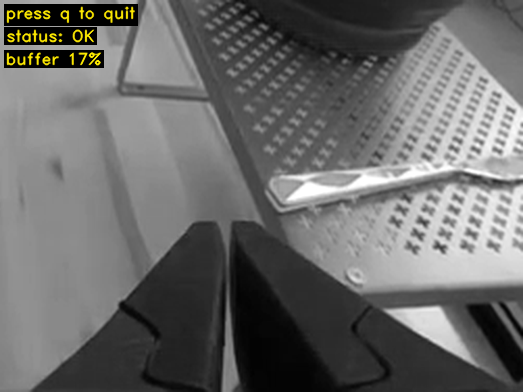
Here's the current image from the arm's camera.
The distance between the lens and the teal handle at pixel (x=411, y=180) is 35.0 centimeters.
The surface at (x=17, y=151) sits 46.7 centimeters from the camera.
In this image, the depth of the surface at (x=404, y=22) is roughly 40.4 centimeters.
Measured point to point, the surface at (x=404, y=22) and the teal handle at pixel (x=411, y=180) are 10.9 centimeters apart.
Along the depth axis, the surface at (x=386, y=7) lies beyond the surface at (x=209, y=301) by 30.8 centimeters.
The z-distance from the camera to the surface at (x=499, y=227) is 35.5 centimeters.
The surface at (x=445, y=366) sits 6.7 centimeters from the camera.
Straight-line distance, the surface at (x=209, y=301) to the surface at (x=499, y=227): 30.2 centimeters.
